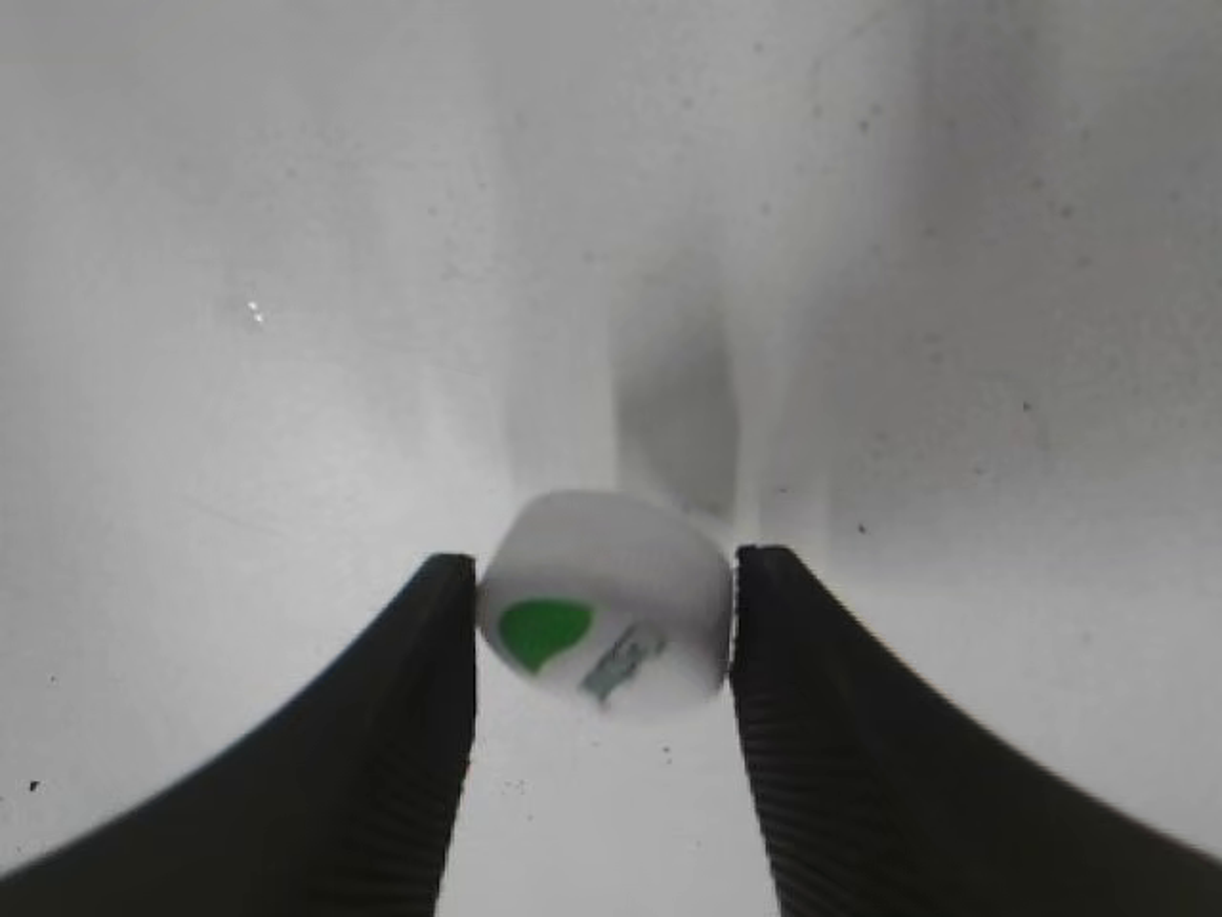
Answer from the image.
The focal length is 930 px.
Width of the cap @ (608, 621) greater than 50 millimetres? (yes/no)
No.
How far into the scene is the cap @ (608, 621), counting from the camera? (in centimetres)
10.6 centimetres.
